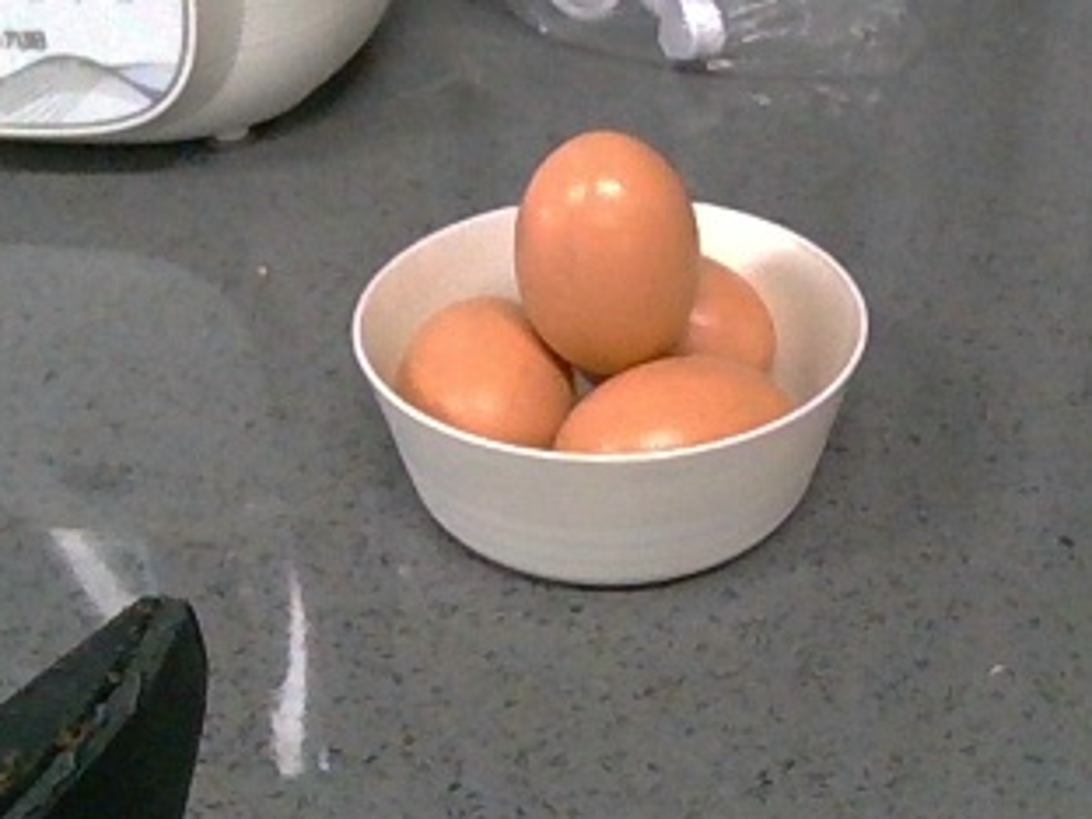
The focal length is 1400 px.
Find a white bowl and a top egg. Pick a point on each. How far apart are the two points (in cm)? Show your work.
White bowl: pixel (607, 519), depth: about 28.8 cm
Top egg: pixel (607, 218), depth: about 30.2 cm
Difference across the image: about 6.3 cm
Depth difference = 30.2 - 28.8 = 1.4 cm
Distance = sqrt(difference across the image^2 + depth difference^2) = sqrt(6.3^2 + 1.4^2) = 6.5 cm
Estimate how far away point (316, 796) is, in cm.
26.0
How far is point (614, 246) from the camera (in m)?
0.301
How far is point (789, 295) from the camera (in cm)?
35.2
